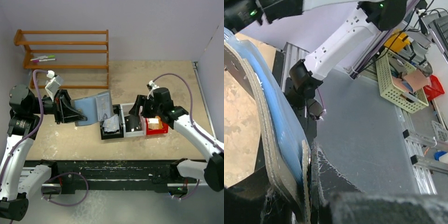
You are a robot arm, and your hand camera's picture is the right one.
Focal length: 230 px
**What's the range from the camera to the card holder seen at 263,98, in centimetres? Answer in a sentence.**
The photo places the card holder seen at 263,98 at a depth of 9.1 cm.

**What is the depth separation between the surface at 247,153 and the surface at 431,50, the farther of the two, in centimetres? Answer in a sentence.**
Measured from the camera, the surface at 431,50 sits behind the surface at 247,153 by 293.4 cm.

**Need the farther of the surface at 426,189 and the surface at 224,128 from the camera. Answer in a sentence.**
Out of the surface at 426,189 and the surface at 224,128, the one further from the camera is the surface at 426,189.

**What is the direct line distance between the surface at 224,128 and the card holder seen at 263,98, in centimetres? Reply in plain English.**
Straight-line distance, the surface at 224,128 to the card holder seen at 263,98: 50.0 cm.

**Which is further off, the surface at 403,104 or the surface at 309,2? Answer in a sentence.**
Measured from the camera, the farther of the surface at 403,104 and the surface at 309,2 is the surface at 403,104.

